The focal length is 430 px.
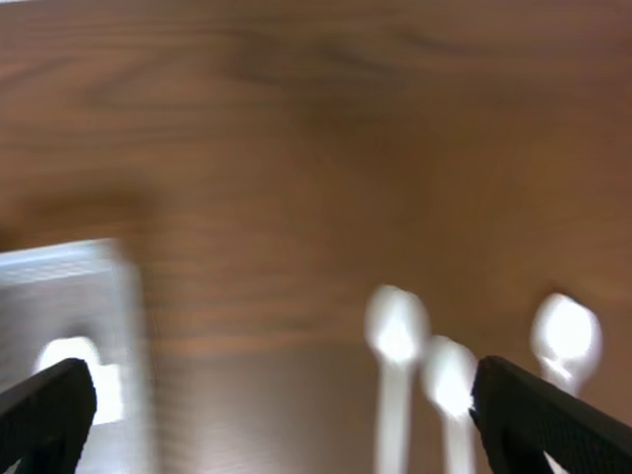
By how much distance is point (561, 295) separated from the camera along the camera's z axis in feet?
1.337

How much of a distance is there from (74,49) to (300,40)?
21.3 centimetres

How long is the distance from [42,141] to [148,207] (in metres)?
0.114

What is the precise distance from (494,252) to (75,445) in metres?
0.385

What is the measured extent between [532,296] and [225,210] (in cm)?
28.7

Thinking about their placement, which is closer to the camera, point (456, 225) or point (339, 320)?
point (339, 320)

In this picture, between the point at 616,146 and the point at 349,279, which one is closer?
the point at 349,279

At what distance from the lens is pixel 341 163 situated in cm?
39.6

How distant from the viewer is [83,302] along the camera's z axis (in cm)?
34.6

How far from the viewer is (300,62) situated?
40.4 cm

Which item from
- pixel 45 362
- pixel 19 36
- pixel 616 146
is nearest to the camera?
pixel 45 362

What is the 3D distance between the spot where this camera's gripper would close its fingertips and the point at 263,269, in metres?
0.281

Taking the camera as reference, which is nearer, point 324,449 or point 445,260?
point 324,449

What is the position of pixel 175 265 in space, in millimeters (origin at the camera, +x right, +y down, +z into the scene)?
(-123, 25, 363)

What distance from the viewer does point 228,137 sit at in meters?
0.385

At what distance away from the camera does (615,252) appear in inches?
16.56

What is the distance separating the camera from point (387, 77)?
414mm

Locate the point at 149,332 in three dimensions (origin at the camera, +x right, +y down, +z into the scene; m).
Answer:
(-0.142, 0.081, 0.352)

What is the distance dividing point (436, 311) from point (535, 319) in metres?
0.091

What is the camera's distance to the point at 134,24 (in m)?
0.387

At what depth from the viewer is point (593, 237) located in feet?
1.378

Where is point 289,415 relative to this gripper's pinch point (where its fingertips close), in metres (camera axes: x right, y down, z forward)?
(-0.014, 0.116, 0.266)

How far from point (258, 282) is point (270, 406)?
0.343ft

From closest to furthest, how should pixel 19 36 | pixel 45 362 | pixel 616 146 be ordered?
pixel 45 362 → pixel 19 36 → pixel 616 146

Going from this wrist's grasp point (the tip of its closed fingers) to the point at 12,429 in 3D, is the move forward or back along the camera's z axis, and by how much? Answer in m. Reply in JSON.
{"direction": "back", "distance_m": 0.030}

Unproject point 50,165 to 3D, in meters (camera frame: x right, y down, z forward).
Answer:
(-0.237, -0.064, 0.359)

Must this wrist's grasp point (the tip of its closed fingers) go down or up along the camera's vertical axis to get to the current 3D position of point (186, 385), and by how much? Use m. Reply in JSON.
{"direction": "down", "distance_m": 0.091}
